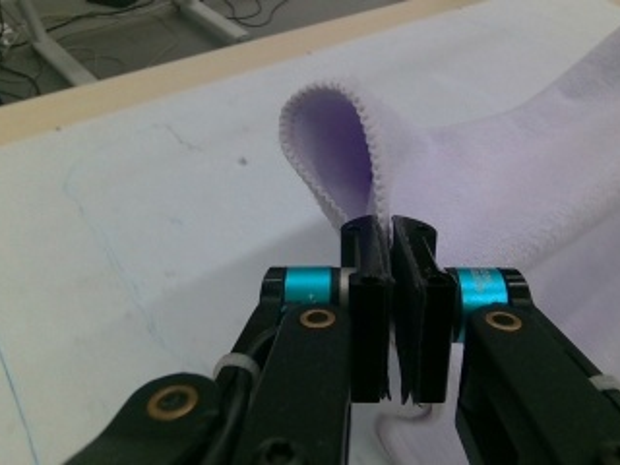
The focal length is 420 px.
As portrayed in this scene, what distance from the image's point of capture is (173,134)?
28.0 cm

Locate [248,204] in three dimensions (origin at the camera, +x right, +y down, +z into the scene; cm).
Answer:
(-3.4, -1.6, 24.2)

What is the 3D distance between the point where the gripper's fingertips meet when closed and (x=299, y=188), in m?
0.145

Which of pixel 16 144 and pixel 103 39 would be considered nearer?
pixel 16 144

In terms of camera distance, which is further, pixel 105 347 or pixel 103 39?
pixel 103 39

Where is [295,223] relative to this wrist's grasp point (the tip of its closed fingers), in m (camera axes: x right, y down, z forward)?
(-0.026, -0.012, 0.121)

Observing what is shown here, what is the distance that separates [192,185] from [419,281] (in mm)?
195

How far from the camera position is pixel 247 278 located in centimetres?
20.9

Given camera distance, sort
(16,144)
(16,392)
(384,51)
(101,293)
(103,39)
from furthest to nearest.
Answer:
(103,39) → (384,51) → (16,144) → (101,293) → (16,392)

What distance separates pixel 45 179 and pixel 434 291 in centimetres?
24.7

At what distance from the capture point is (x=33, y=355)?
0.182 metres

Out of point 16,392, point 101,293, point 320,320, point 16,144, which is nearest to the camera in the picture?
point 320,320

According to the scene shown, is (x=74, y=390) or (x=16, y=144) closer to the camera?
(x=74, y=390)

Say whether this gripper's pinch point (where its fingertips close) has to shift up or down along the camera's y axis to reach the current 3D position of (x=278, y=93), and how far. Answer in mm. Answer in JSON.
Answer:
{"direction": "up", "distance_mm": 111}

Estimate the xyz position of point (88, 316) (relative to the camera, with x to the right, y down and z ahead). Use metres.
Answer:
(-0.098, 0.037, 0.194)

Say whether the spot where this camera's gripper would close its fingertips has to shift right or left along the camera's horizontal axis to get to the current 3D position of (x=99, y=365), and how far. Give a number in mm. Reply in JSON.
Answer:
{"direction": "left", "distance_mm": 105}

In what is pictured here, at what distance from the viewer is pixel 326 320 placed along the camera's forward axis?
7.4cm

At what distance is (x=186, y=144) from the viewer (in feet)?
0.902

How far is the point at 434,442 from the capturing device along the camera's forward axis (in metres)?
0.160

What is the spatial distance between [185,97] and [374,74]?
15.1cm

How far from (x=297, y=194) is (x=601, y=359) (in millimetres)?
175

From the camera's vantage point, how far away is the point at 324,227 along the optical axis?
0.760 feet

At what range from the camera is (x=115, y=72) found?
1.451 metres

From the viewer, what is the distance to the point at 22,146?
0.269 m

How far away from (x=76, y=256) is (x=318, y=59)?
9.70 inches

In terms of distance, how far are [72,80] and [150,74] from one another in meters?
1.244

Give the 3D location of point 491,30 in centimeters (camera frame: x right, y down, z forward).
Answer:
(18.9, -21.1, 42.2)
